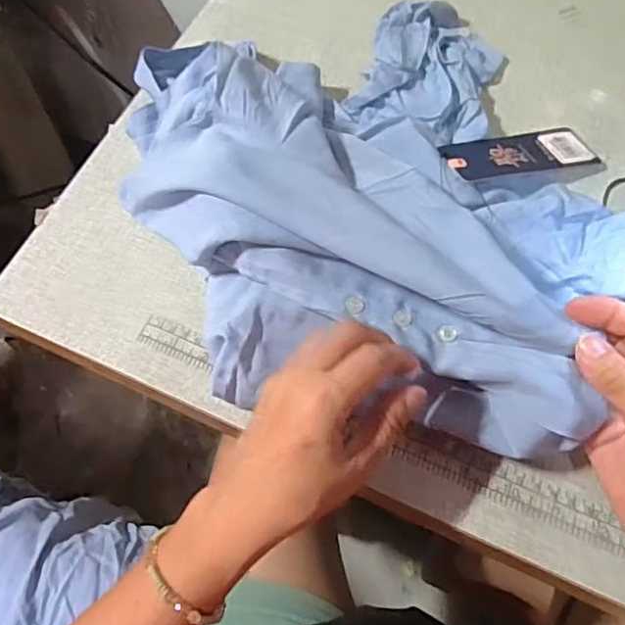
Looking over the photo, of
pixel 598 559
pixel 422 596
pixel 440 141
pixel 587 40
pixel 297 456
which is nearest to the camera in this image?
pixel 297 456

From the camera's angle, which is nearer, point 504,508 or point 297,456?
point 297,456

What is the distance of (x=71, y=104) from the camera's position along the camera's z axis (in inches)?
42.26

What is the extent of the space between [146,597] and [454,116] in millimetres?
394

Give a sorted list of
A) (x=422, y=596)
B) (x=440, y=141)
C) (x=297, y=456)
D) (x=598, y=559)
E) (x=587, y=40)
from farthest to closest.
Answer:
(x=422, y=596)
(x=587, y=40)
(x=440, y=141)
(x=598, y=559)
(x=297, y=456)

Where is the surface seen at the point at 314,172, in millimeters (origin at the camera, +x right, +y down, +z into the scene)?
(0, -92, 391)

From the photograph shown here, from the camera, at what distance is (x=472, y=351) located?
36.1cm

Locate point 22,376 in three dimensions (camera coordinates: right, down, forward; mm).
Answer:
(-492, 107, 989)

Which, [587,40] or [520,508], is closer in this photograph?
[520,508]

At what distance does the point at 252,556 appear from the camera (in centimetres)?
30.5

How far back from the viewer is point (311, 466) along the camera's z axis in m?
0.299

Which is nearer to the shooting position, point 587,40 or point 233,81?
point 233,81

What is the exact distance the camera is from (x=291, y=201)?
37.4cm

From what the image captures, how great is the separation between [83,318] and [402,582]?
82.1cm

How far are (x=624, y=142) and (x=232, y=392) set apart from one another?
1.196 ft

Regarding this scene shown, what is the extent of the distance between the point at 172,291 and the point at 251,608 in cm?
28.1

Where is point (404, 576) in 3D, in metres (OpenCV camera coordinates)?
(0.148, 0.438, 1.040)

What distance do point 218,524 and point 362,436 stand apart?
3.33 inches

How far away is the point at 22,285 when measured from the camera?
0.426m

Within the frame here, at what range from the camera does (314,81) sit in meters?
0.472

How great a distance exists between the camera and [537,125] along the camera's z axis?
493 mm

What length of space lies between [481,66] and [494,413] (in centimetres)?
30.2

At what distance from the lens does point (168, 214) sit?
1.359ft
